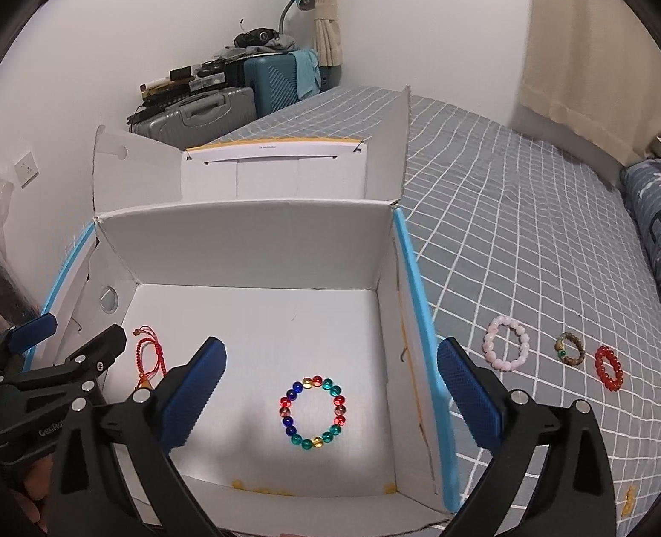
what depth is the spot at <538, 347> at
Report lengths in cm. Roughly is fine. 24cm
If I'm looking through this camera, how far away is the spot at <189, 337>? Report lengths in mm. 252mm
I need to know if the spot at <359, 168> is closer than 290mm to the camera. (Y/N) N
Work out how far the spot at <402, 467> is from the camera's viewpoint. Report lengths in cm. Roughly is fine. 15cm
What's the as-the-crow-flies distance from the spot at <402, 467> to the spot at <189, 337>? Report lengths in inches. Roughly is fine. 10in
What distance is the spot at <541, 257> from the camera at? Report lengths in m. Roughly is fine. 0.36m
